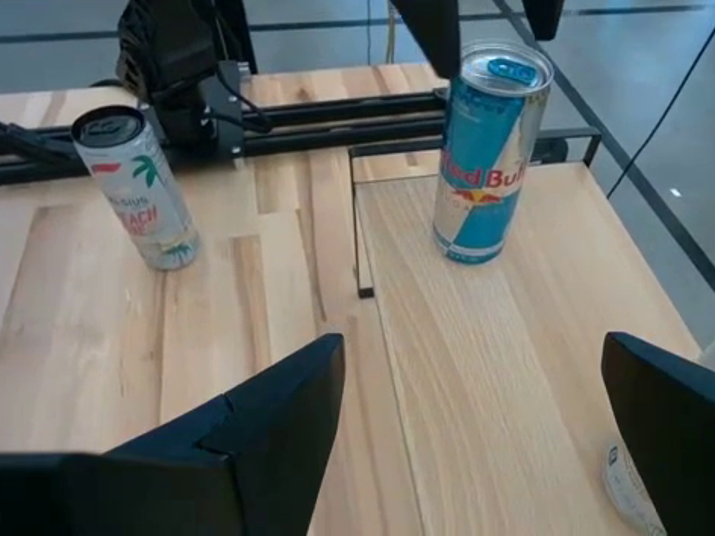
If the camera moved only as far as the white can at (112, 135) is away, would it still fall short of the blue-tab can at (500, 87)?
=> No.
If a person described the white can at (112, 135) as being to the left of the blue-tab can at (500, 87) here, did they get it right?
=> Yes.
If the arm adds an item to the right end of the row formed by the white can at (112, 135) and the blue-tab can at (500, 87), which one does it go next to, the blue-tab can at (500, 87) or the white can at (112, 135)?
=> The blue-tab can.
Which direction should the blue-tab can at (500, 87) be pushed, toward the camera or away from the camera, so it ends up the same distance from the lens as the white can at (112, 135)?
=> Away from the camera.
